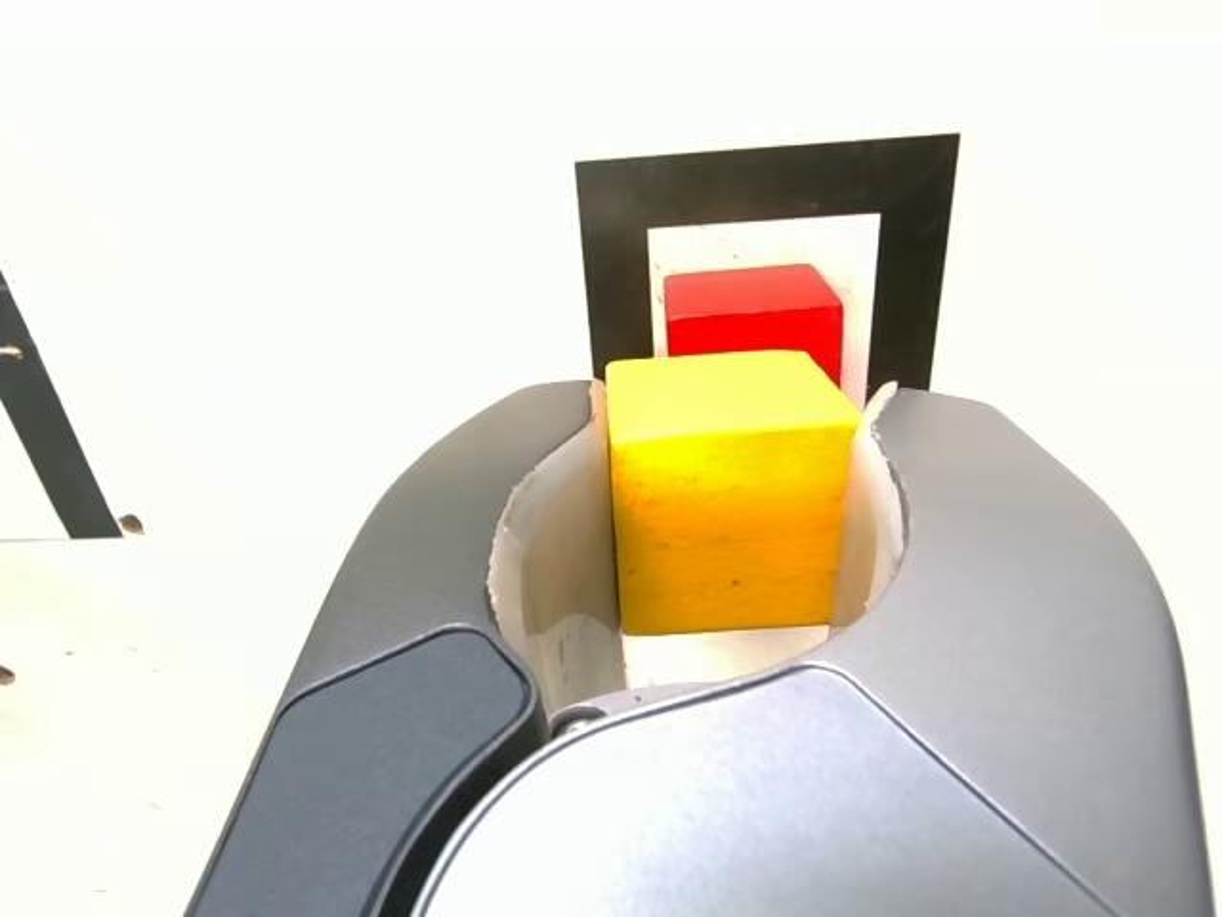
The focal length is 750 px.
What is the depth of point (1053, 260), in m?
0.198
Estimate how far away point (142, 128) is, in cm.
19.6
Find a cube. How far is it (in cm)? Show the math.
Position in the image: (783, 306)
Edges: (667, 324), (842, 324)
Apparent size = 842 − 667 = 175 px
Real size ≈ 4.0 cm
Distance from the camera = focal length × real size ÷ apparent size = 750 × 4.0 ÷ 175 = 17.1 cm
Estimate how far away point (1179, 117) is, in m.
0.181
